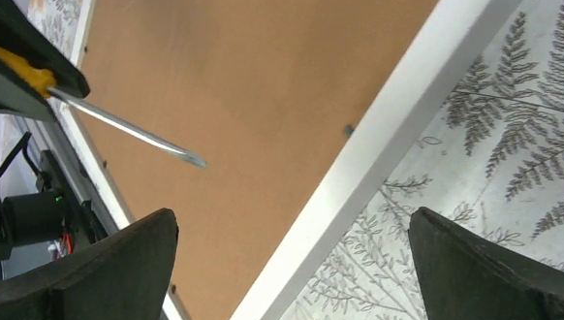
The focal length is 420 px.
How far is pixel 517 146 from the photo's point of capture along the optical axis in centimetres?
17.2

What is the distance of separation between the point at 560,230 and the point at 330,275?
125mm

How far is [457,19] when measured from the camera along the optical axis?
16.1 centimetres

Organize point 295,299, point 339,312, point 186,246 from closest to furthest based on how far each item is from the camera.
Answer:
point 339,312, point 295,299, point 186,246

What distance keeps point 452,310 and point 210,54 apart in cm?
22.4

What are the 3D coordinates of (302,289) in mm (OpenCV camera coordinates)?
(13, 82, 265)

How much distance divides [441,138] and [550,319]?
0.455 feet

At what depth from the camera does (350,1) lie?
0.655ft

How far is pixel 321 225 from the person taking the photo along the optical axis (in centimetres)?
21.8

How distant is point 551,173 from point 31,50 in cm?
24.7

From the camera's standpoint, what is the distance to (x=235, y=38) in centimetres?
26.0

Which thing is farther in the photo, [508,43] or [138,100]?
[138,100]

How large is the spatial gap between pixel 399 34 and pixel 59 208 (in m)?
0.48

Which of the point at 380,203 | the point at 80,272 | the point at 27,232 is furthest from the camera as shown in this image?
the point at 27,232

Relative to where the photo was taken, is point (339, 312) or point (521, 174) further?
point (339, 312)

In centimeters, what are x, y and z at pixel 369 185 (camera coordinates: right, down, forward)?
(4.4, 1.3, 21.0)

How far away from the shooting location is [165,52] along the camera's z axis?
318 mm

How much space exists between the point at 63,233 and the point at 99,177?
0.526 feet

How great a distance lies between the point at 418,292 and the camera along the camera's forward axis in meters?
0.21

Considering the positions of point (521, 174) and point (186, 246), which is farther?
point (186, 246)

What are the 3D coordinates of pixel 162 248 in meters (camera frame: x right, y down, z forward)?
(-0.038, 0.028, 0.133)

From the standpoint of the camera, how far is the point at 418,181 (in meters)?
0.20

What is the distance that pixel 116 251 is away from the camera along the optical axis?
102 millimetres
